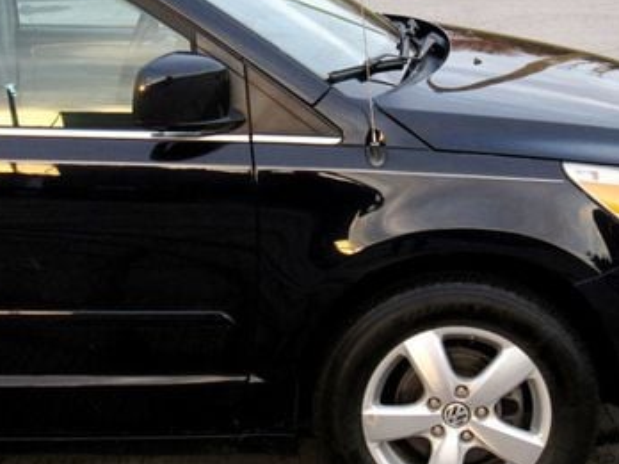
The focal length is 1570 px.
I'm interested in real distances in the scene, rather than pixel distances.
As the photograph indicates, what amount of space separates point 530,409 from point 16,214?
1402 millimetres

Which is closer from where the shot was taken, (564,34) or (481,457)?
(481,457)

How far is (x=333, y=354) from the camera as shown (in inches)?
157

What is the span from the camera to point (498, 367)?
3.96m

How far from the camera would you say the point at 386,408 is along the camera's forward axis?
4000 millimetres

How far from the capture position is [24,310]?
13.1 feet

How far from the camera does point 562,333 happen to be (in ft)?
13.0

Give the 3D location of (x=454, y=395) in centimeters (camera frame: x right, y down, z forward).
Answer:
(37, 41, 398)

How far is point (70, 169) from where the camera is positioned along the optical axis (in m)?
3.95

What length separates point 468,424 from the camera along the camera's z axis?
3.99 m

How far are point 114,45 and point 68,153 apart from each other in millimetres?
330

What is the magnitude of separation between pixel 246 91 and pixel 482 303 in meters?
0.80

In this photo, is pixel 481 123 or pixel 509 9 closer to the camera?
pixel 481 123

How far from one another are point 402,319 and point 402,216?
0.84 feet

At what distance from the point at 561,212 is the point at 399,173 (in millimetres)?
415

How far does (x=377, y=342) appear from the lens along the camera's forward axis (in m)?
3.92

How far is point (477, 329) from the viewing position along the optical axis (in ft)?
13.0

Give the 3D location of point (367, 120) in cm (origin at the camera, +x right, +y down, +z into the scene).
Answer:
(15, -29, 401)

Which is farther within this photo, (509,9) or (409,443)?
(509,9)

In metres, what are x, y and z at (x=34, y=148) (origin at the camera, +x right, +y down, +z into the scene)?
(-0.70, -0.21, 3.97)

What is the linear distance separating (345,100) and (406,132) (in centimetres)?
18
